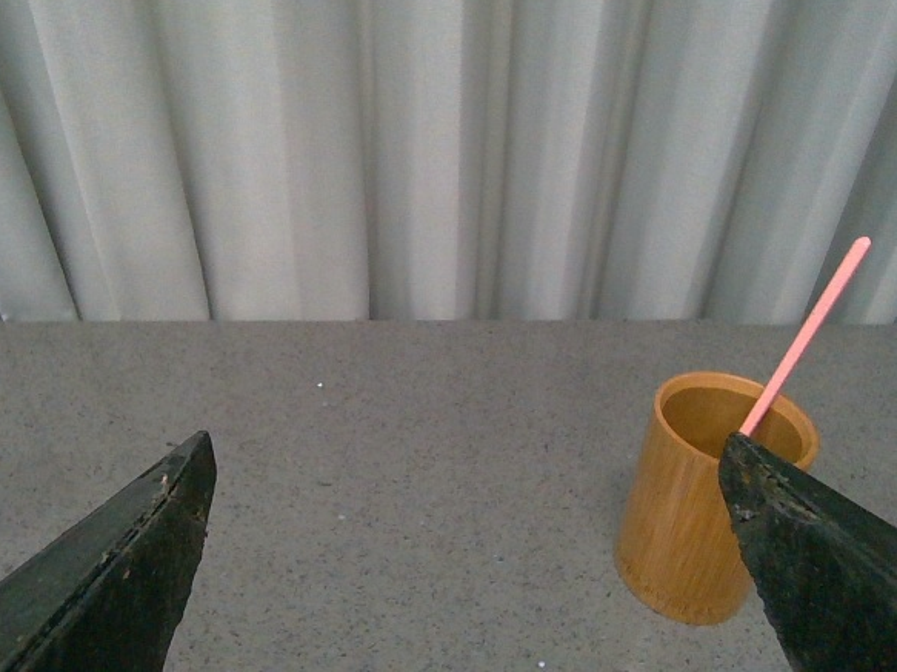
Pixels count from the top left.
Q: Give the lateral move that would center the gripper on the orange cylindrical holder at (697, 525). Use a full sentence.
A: The lateral offset of the orange cylindrical holder at (697, 525) from the gripper fingertips is 0.147 m to the right.
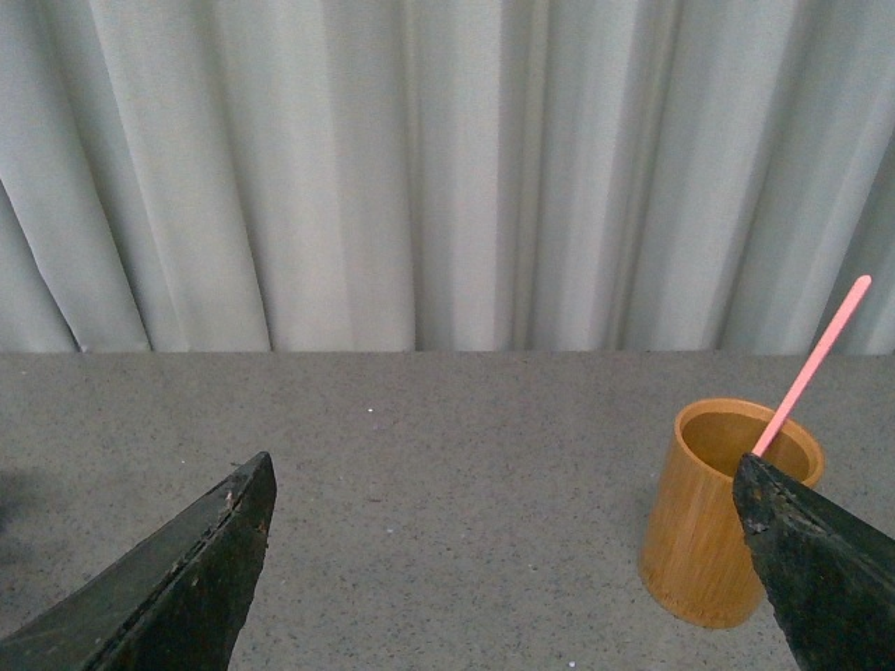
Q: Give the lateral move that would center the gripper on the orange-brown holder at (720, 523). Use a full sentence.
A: The lateral offset of the orange-brown holder at (720, 523) from the gripper fingertips is 0.147 m to the right.
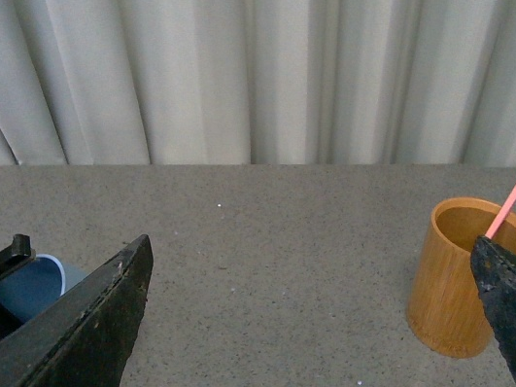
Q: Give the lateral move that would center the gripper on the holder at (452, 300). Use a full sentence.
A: The lateral offset of the holder at (452, 300) from the gripper fingertips is 0.146 m to the right.
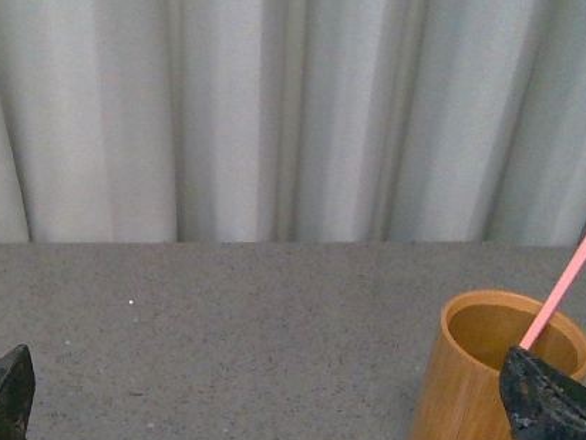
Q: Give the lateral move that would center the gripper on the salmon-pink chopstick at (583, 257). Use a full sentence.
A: The lateral offset of the salmon-pink chopstick at (583, 257) from the gripper fingertips is 0.211 m to the right.
